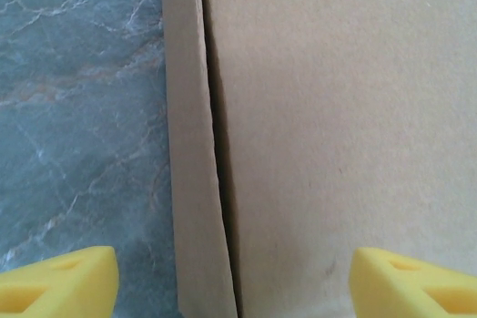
<question>What's the left-right separation from the fingertips to the box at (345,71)?</question>
<answer>The lateral shift required before the jaws line up with the box is 3.8 cm to the right.</answer>
<question>if the hand moves 2 cm straight ahead, does it still fall short of the box
True or false?</question>
<answer>True.</answer>
